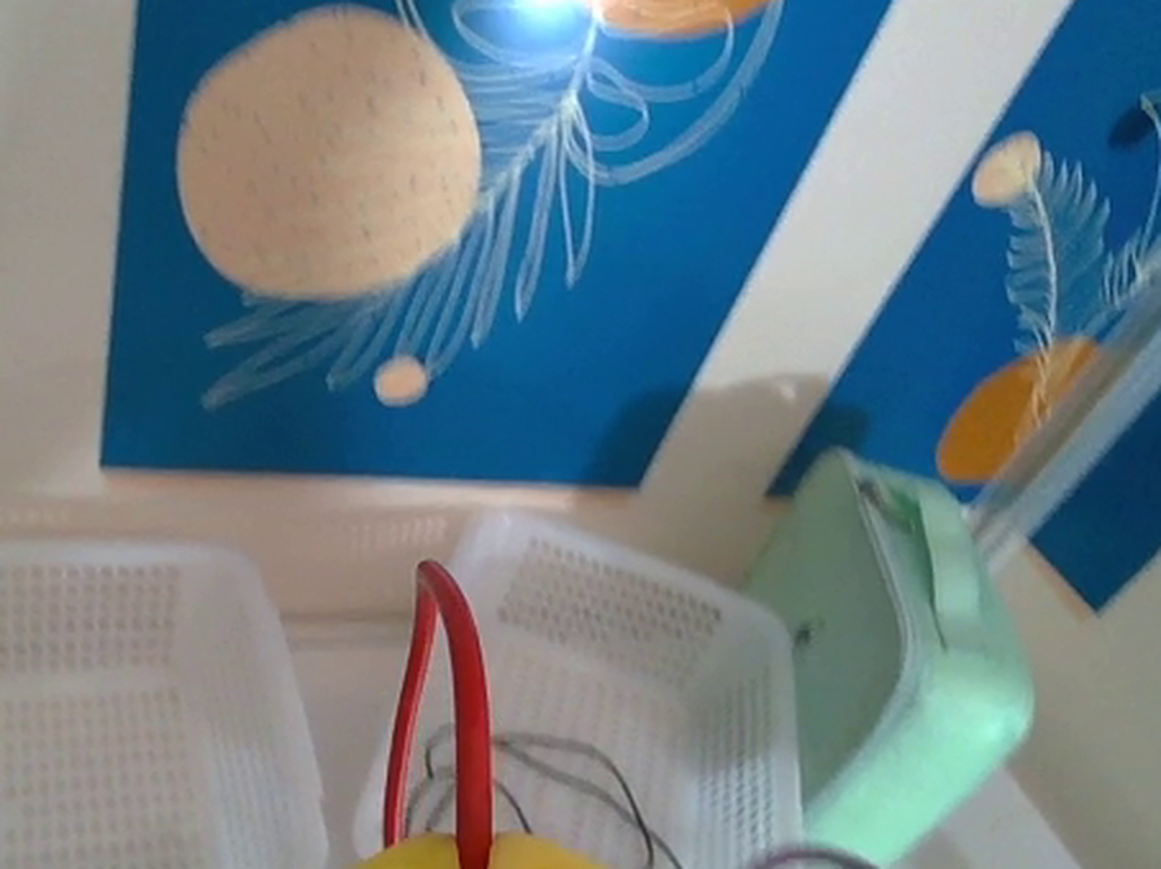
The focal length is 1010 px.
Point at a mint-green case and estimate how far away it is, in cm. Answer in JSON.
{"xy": [911, 667], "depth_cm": 60.9}
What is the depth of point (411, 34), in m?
0.524
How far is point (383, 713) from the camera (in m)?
0.741
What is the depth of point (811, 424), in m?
0.824
